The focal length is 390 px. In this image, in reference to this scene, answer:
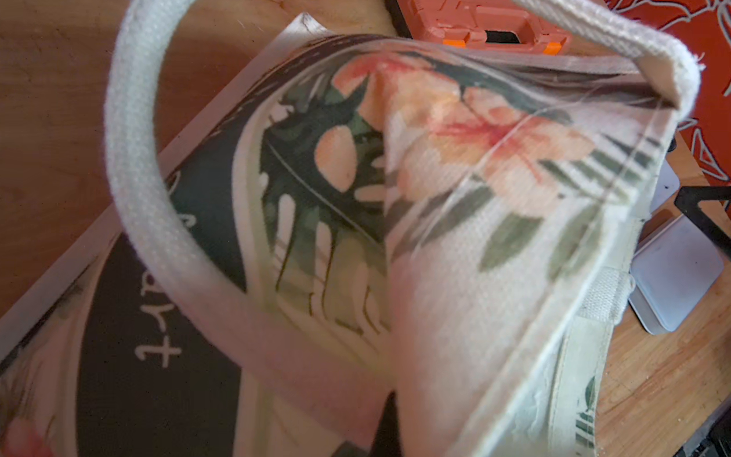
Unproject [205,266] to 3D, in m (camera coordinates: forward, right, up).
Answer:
(0.127, -0.047, -0.010)

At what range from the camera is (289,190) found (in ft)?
0.439

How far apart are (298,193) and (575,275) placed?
9.0 centimetres

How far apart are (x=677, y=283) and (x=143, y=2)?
0.566 meters

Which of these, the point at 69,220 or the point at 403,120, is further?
the point at 69,220

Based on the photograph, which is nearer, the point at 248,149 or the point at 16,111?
the point at 248,149

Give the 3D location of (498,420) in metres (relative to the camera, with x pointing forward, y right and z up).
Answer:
(0.069, 0.023, -0.031)

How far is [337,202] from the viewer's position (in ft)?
0.413

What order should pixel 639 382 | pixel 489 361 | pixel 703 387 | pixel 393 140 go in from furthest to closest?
pixel 703 387
pixel 639 382
pixel 393 140
pixel 489 361

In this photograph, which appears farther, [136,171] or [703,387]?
[703,387]

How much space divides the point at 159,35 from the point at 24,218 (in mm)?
227

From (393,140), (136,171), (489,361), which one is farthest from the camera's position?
(136,171)

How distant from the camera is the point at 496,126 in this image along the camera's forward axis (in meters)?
0.094

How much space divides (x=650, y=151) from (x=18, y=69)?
0.403 metres

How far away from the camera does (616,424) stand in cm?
38.1

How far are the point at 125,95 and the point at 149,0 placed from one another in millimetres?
28

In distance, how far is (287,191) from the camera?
134mm

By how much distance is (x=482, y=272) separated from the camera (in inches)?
2.86

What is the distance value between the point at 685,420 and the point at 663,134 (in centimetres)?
48.6

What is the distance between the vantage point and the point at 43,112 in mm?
309

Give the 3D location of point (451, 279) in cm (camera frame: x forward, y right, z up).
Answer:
(7.4, 1.7, -0.9)

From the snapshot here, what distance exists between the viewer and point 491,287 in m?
0.072

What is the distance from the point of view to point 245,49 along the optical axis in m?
0.381
